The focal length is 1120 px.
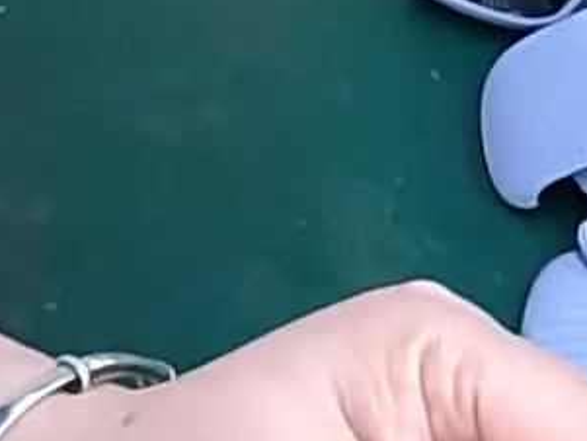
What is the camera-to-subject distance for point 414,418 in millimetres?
200

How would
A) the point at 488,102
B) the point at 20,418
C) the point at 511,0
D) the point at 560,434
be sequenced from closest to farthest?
the point at 560,434 → the point at 20,418 → the point at 488,102 → the point at 511,0

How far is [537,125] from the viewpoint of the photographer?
434 millimetres

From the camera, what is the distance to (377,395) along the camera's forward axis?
200mm

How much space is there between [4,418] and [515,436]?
0.106 m

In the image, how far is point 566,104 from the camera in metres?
0.436

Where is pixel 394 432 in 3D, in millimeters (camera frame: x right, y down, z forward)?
(18, 37, 199)

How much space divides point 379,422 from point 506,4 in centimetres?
34.5

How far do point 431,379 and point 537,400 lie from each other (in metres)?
0.019

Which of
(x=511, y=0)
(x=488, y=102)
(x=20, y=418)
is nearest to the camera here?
(x=20, y=418)

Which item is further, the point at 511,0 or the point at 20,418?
the point at 511,0

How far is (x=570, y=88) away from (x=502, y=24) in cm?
6.9

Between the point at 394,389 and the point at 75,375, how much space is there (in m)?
0.077

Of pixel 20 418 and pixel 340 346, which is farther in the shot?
pixel 20 418

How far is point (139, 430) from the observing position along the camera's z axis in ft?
0.694

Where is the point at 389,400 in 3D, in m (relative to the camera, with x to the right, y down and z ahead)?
(0.017, 0.032, 0.200)

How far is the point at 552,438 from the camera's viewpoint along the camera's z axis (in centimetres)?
19.2

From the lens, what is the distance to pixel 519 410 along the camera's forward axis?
19.5 centimetres

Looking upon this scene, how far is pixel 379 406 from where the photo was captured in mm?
200

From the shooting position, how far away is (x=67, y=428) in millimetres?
225

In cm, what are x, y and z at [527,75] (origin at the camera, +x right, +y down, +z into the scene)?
(9.7, -6.0, 45.7)
